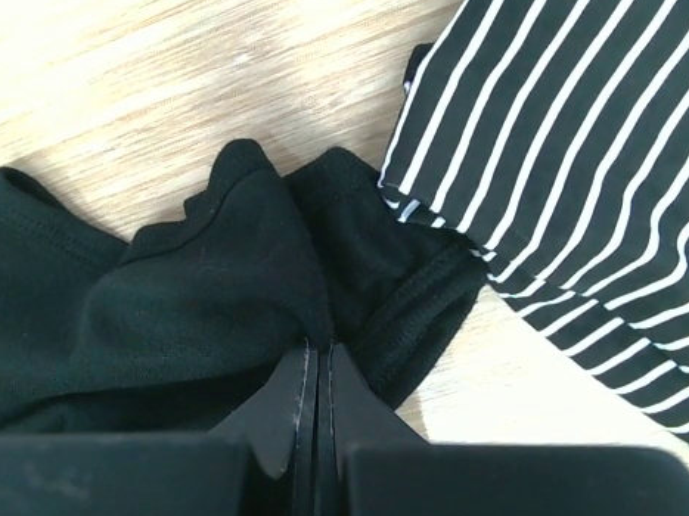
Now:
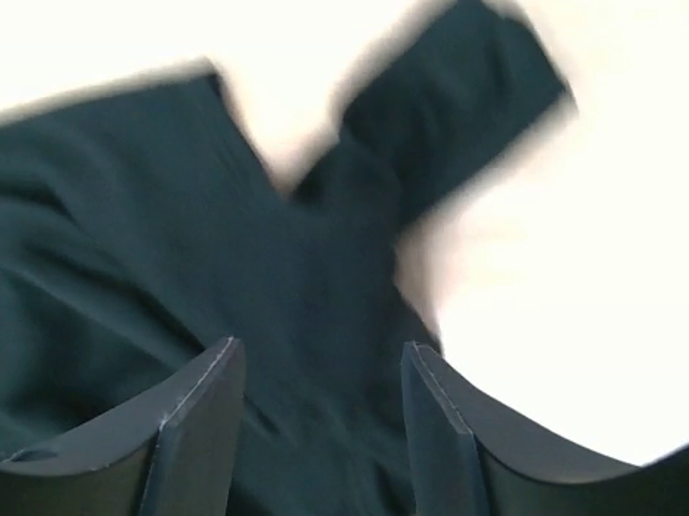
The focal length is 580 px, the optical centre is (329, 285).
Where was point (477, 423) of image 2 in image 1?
on the gripper
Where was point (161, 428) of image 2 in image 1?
on the gripper
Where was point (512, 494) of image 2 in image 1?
on the gripper
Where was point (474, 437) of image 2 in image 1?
on the gripper
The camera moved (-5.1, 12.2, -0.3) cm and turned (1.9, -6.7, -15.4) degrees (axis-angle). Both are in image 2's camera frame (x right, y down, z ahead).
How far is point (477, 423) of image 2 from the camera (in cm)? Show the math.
Match in image 1: it moves with the camera, so can't triangulate
Estimated depth ≈ 9.0 cm
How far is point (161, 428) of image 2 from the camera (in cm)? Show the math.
Match in image 1: it moves with the camera, so can't triangulate
Estimated depth ≈ 8.7 cm
